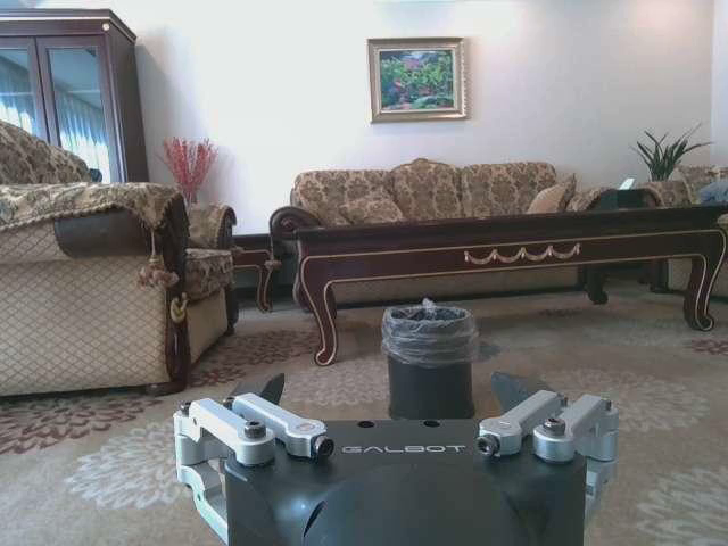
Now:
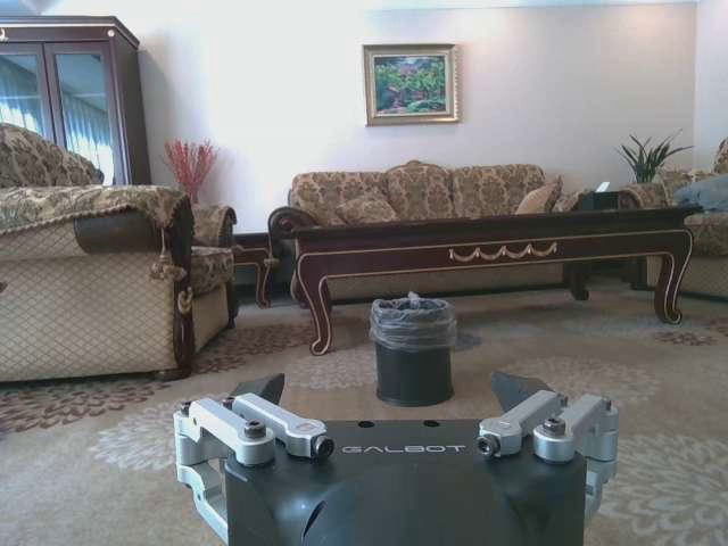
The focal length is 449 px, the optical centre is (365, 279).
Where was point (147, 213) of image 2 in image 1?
[135, 213]
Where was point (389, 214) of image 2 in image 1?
[395, 214]
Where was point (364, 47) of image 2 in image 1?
[369, 41]
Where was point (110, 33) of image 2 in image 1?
[105, 27]
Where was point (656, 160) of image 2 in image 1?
[673, 158]
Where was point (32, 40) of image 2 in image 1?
[23, 34]
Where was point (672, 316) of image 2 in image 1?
[704, 323]
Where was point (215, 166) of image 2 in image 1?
[215, 165]
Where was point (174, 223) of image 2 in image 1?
[166, 224]
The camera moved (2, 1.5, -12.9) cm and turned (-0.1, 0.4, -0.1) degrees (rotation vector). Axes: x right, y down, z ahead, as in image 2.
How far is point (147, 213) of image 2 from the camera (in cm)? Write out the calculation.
Match in image 1: (135, 213)
Lens distortion: small
Corrected for the turn = (135, 213) rotated by (0.1, -0.4, 0.1) degrees = (131, 212)
Shift in x = 131 - 147 = -16 px
Pixels from centre = 131 - 365 = -234 px
Depth = (focal length · move right - pixels from centre · move ahead) / shift = (449 · 2 - (-234) · (-12.9)) / (-16) = (898 - 3018.6) / (-16) = -2120.6 / (-16) = 132.5 cm
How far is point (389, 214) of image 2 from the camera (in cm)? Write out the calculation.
Match in image 1: (395, 214)
Lens distortion: small
Corrected for the turn = (395, 214) rotated by (0.1, -0.4, 0.1) degrees = (392, 213)
Shift in x = 392 - 389 = 3 px, too small to triangulate
Estimated depth ≈ 322.5 cm
